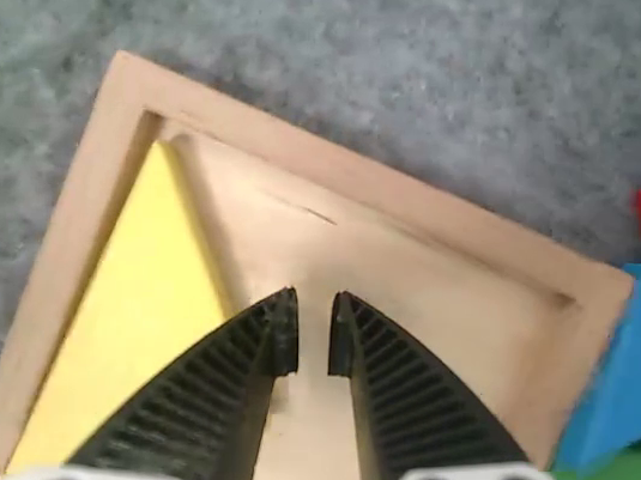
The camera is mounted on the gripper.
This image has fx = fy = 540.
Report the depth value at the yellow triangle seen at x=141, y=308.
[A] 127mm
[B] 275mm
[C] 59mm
[A]
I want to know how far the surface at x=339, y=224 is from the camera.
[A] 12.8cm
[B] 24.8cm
[A]
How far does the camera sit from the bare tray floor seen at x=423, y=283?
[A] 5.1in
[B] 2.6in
[A]
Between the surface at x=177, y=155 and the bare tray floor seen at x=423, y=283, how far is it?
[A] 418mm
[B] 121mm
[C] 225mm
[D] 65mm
[D]
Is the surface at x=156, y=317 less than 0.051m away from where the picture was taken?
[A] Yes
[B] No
[B]
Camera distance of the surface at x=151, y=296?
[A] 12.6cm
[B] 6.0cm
[A]
